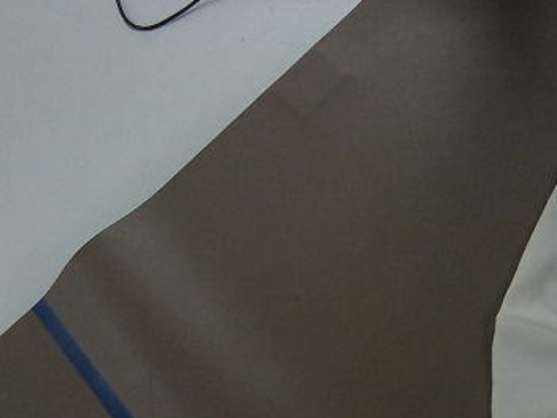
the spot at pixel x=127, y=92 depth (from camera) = 629 mm
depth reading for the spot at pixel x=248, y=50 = 611 mm
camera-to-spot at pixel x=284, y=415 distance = 396 mm
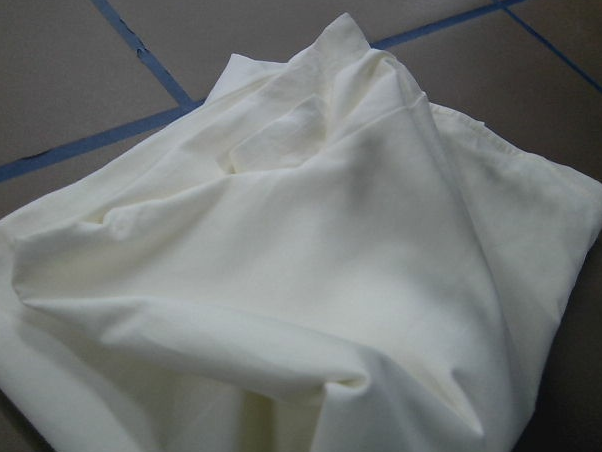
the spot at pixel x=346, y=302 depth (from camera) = 228 mm
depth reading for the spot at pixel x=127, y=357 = 197 mm
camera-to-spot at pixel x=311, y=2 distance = 406 mm
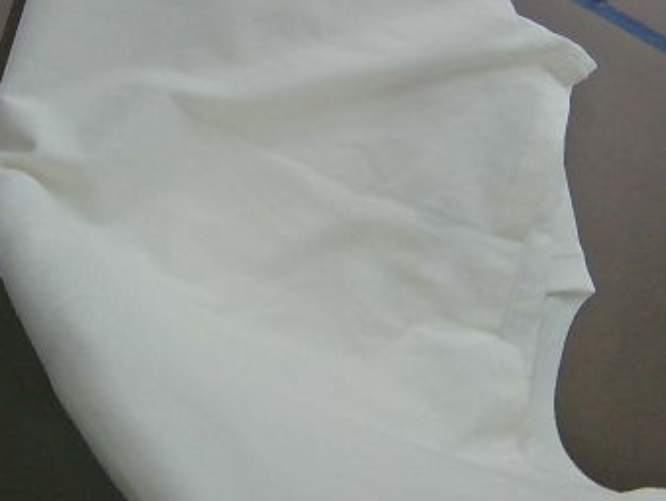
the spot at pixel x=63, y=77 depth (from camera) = 391 mm
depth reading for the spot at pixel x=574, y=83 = 550 mm
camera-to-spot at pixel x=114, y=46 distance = 404 mm
